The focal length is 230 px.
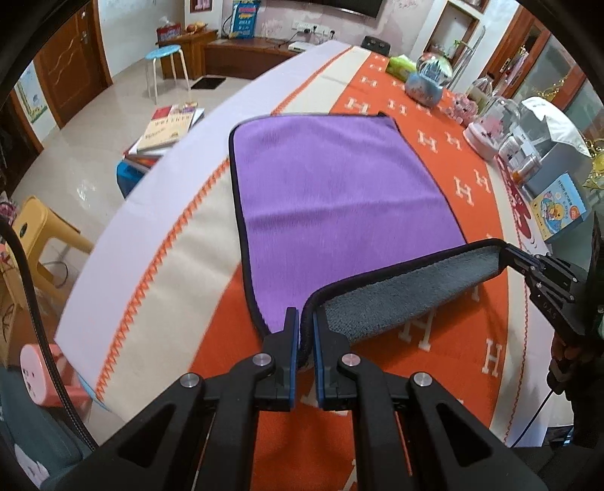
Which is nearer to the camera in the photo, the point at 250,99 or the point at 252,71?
the point at 250,99

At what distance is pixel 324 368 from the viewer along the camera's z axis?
0.071 meters

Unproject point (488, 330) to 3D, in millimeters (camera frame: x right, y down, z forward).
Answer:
(252, 100, 224)

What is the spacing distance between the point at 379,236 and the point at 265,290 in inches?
5.26

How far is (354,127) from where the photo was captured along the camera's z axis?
0.315 meters

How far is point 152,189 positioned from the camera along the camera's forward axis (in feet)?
0.743

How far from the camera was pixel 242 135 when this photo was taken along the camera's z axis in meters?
0.270

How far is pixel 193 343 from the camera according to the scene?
17.3cm

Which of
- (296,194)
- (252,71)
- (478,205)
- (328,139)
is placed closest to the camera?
(296,194)

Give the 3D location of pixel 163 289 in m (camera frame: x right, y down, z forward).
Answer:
(-0.126, 0.031, 0.186)

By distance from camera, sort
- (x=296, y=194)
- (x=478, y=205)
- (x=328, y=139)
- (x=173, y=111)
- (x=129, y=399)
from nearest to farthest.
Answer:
(x=129, y=399), (x=296, y=194), (x=328, y=139), (x=478, y=205), (x=173, y=111)

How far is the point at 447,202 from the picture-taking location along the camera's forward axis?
0.290 metres

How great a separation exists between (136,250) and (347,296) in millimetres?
207

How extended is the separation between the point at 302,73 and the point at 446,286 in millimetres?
499

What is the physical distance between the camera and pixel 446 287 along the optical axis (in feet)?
0.558

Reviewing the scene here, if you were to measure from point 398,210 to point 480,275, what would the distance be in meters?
0.125

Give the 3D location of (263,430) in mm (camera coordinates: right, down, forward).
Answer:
(-31, 146, 153)

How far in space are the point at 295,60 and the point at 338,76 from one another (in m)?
0.124

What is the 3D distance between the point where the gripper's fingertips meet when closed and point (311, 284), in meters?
0.078

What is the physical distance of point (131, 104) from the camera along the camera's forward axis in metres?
1.380

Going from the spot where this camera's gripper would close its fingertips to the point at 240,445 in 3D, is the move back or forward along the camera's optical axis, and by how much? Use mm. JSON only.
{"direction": "back", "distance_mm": 91}

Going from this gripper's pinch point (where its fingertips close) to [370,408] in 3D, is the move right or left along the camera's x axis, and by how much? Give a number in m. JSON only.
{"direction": "right", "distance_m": 0.019}

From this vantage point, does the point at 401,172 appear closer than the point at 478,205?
Yes

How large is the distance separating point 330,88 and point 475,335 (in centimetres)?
49.2

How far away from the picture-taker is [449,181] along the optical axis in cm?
32.2

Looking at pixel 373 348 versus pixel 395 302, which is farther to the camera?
pixel 373 348

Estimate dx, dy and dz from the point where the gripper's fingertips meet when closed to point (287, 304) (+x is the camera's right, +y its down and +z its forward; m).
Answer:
(-0.011, 0.007, 0.066)
